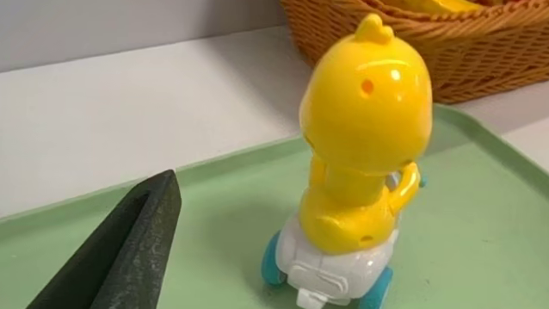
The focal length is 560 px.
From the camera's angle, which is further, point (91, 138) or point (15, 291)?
point (91, 138)

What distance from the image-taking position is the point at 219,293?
9.92 inches

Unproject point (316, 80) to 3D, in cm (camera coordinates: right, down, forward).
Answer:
(1.6, -2.7, 20.6)

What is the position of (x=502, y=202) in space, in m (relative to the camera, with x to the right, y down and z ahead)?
(0.135, 0.028, 0.313)

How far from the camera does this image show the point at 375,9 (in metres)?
0.31

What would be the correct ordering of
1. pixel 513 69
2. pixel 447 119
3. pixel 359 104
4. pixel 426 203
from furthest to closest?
1. pixel 513 69
2. pixel 447 119
3. pixel 426 203
4. pixel 359 104

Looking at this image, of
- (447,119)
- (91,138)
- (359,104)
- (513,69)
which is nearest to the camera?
(359,104)

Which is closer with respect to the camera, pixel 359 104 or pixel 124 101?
pixel 359 104

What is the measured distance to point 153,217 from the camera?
0.11 m

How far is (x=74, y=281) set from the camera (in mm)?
90

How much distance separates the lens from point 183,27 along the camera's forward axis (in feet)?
1.47

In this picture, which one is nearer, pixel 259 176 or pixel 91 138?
pixel 259 176

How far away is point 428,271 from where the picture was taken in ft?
0.88

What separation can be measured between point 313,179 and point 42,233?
0.443 ft

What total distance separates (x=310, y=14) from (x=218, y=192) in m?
0.15

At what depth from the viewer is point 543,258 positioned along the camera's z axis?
0.910 ft

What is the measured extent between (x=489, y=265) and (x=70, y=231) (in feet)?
0.69

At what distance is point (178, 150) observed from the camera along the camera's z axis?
1.125ft

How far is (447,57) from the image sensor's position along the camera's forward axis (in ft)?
1.13

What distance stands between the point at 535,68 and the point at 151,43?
298 millimetres

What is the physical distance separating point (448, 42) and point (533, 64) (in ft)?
0.46

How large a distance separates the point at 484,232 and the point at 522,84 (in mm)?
192

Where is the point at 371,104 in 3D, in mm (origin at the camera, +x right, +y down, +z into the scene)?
(34, -17, 192)
